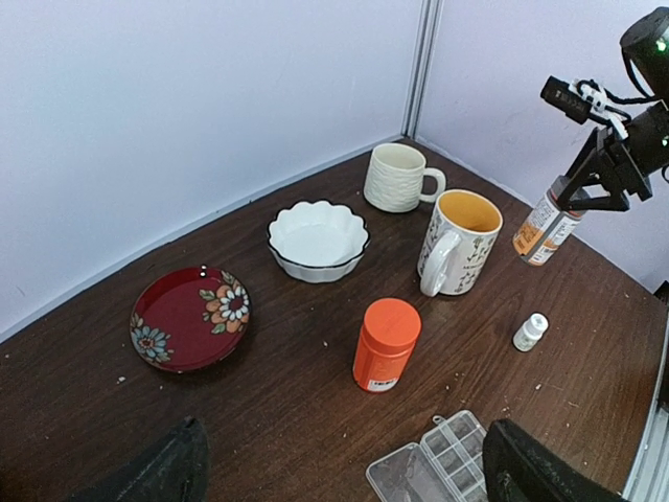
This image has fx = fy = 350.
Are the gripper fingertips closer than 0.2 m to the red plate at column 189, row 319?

No.

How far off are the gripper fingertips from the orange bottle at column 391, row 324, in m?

Distance is 0.215 m.

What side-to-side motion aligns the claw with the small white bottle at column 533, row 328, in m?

That's 0.229 m right.

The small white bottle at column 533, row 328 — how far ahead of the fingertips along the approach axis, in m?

0.256 m forward.

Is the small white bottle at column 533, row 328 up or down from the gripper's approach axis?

It's down in the gripper's frame.

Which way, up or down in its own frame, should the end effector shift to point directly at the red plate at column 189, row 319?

The gripper should go down.

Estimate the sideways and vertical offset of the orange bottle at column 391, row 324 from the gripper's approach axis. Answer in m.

It's 0.039 m right and 0.089 m down.

